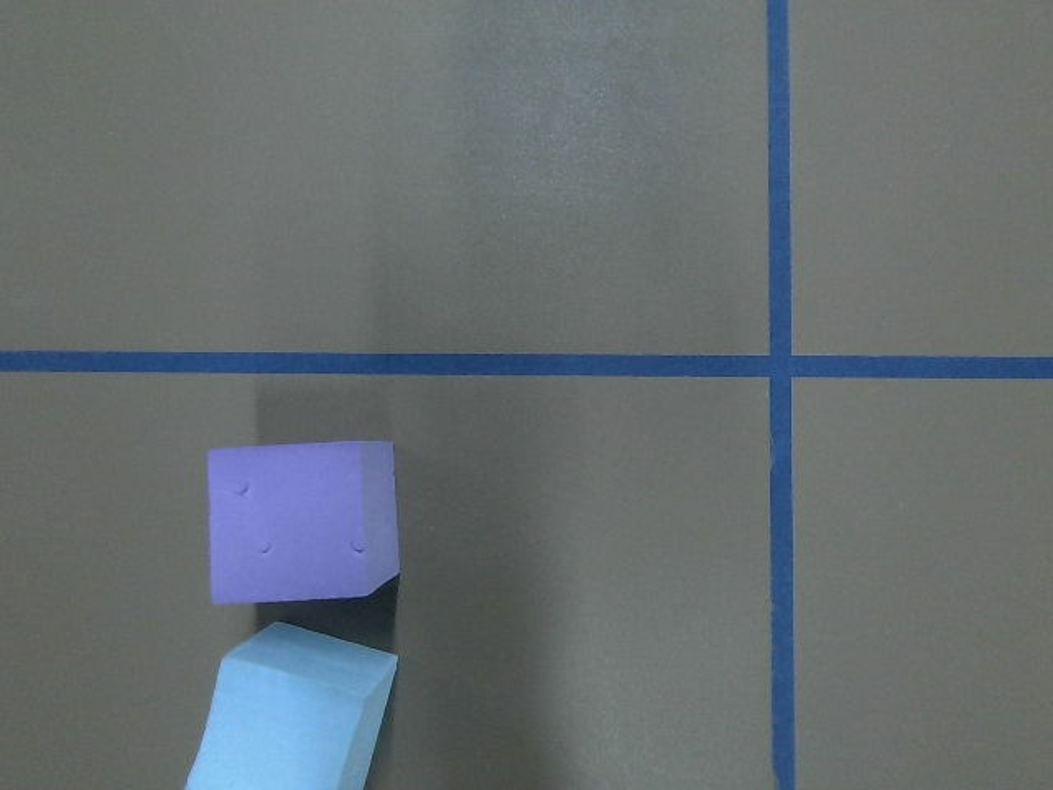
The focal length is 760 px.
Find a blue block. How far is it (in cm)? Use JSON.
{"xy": [301, 695], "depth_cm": 29.5}
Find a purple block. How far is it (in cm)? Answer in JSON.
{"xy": [301, 514], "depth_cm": 29.8}
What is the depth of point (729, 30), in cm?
36.7
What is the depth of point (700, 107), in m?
0.365
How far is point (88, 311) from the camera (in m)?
0.370
